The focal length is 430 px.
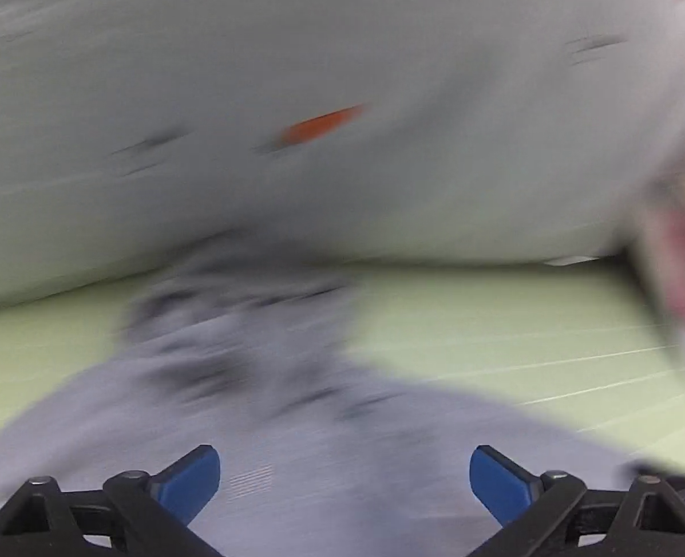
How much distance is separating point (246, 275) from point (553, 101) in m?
0.373

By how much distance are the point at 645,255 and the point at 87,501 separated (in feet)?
2.454

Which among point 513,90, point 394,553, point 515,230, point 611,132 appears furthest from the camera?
point 515,230

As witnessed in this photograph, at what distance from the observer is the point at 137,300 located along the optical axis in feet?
1.289

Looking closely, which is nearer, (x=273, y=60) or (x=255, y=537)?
(x=255, y=537)

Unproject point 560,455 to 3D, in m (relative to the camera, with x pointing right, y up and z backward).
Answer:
(0.203, -0.155, -0.336)

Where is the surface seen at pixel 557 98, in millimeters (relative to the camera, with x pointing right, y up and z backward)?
(213, 191, -372)

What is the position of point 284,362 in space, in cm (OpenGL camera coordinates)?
(-5.0, -7.2, -36.4)

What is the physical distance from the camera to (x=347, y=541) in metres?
0.248

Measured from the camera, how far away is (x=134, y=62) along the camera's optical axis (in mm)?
256

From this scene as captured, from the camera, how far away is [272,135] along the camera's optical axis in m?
0.343

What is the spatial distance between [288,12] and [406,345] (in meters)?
0.337

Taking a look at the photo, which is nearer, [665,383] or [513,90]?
[513,90]

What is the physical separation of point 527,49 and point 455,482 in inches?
14.56

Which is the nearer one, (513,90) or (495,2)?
(495,2)

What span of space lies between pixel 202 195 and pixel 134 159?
0.077 metres

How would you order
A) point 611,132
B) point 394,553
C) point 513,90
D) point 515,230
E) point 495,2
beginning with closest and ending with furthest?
point 394,553, point 495,2, point 513,90, point 611,132, point 515,230

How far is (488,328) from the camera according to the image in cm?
49.7

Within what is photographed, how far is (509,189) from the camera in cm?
47.0

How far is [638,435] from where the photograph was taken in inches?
14.88

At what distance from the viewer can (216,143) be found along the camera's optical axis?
1.101ft

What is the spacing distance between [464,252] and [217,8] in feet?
1.389

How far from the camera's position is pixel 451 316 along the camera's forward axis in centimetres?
50.6
